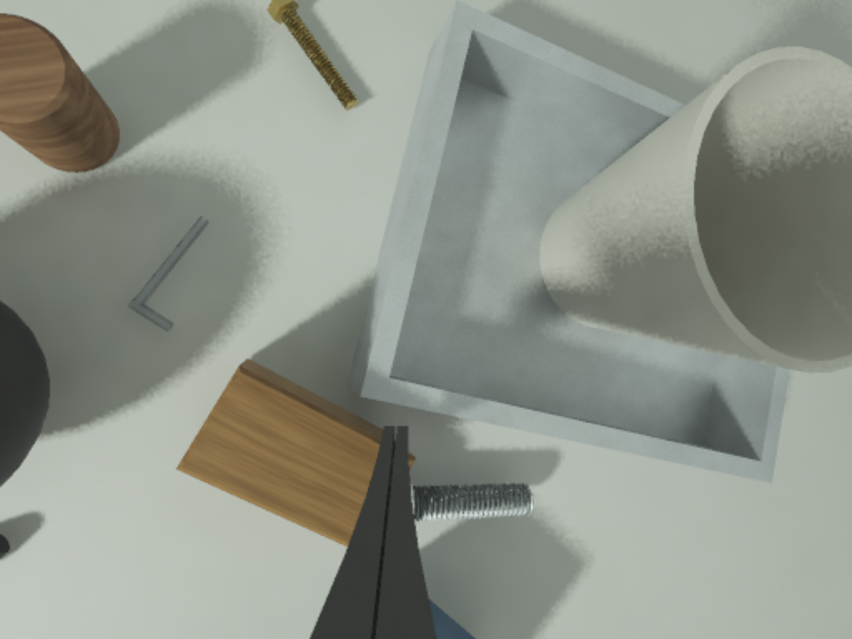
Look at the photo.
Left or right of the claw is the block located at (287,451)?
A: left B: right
A
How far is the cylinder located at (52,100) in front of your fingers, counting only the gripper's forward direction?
0.009 m.
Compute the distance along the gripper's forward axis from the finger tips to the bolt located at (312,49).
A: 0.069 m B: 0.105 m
A
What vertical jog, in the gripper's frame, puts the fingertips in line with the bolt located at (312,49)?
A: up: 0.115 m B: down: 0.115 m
A
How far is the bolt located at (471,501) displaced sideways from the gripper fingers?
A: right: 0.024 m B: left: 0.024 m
A
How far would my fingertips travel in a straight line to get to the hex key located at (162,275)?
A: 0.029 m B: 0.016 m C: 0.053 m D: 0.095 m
D
